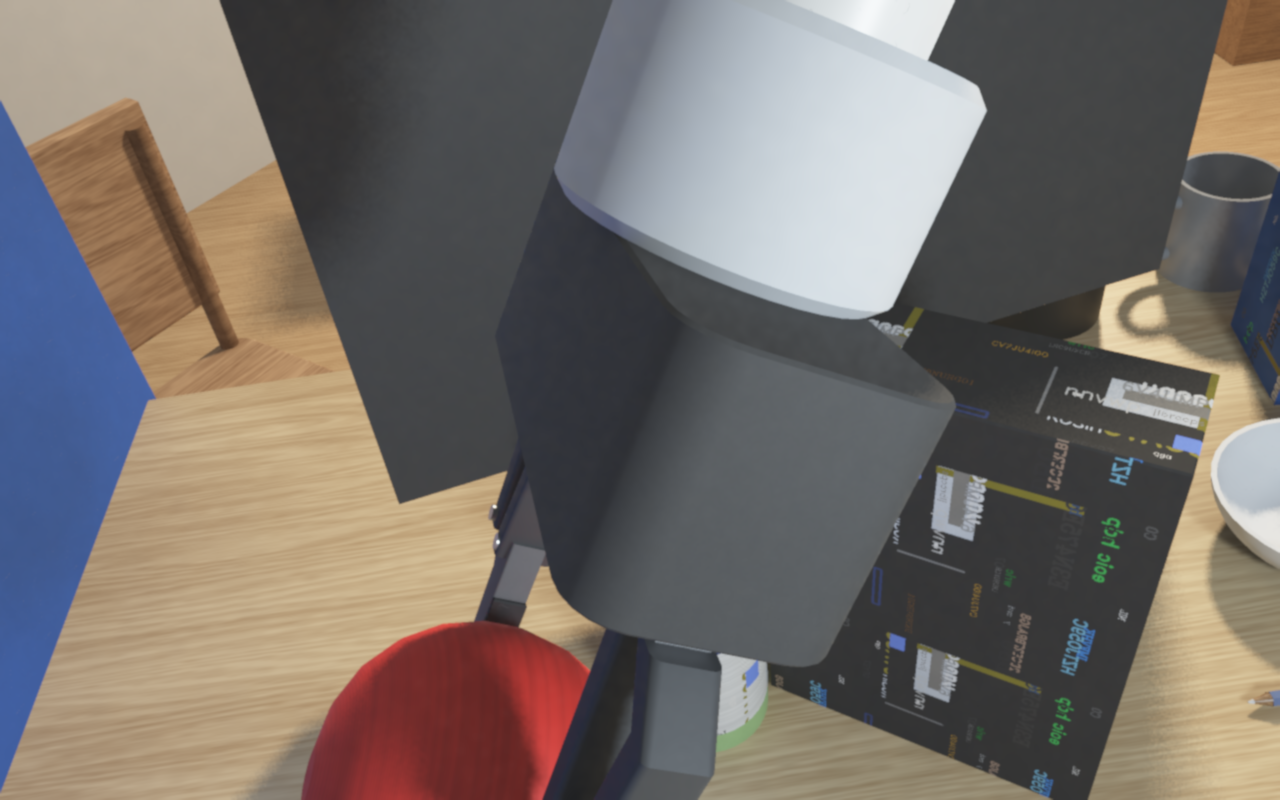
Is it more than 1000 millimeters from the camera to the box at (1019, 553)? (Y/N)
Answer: N
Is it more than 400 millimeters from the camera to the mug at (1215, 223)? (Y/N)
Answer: Y
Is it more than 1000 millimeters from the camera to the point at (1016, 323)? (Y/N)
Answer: N
